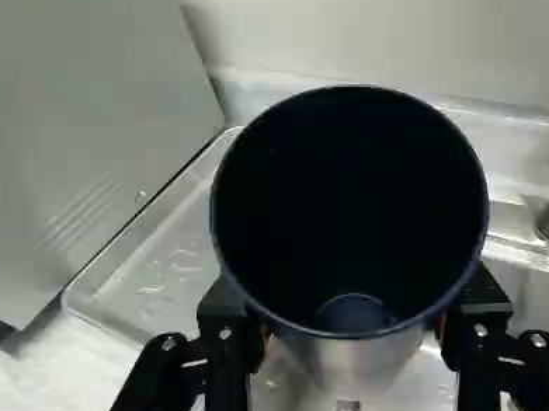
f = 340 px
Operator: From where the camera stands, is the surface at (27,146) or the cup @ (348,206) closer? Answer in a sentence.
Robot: Between the surface at (27,146) and the cup @ (348,206), the one more in the foreground is the cup @ (348,206).
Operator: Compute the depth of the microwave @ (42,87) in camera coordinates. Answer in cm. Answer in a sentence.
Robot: The z-distance from the camera to the microwave @ (42,87) is 33.9 centimeters.
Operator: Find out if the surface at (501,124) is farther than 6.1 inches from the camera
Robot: Yes.
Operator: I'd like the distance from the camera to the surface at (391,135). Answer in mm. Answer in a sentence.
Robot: The distance from the camera to the surface at (391,135) is 124 millimeters.
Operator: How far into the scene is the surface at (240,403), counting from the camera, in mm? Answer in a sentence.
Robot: The surface at (240,403) has a depth from the camera of 108 millimeters.
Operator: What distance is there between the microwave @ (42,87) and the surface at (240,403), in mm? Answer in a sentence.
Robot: The surface at (240,403) lies at a distance from the microwave @ (42,87) of about 341 millimeters.
